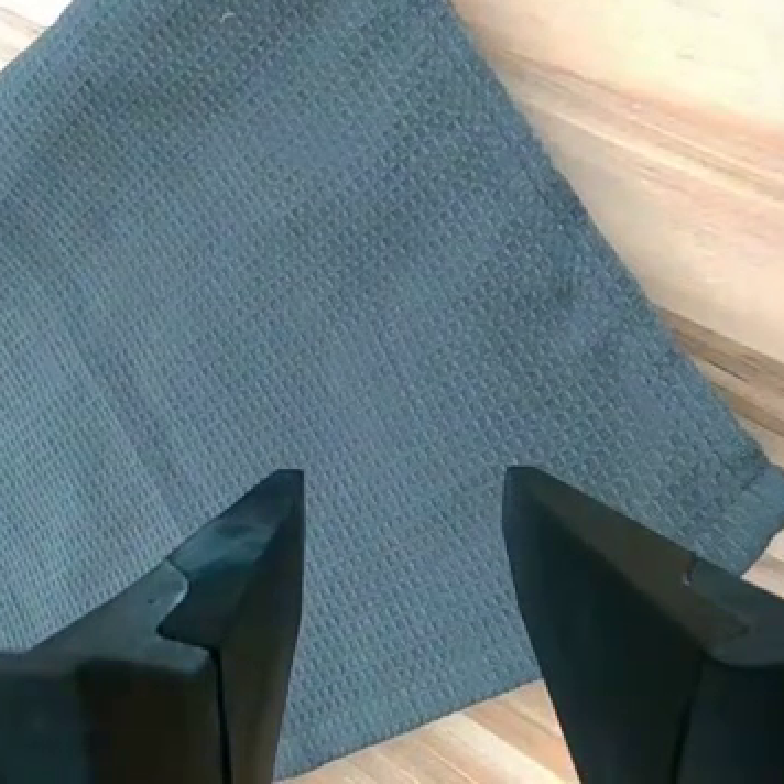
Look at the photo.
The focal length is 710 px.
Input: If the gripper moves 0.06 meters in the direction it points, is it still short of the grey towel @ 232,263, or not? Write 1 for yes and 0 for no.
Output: 1
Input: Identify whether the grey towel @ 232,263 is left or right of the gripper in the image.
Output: left
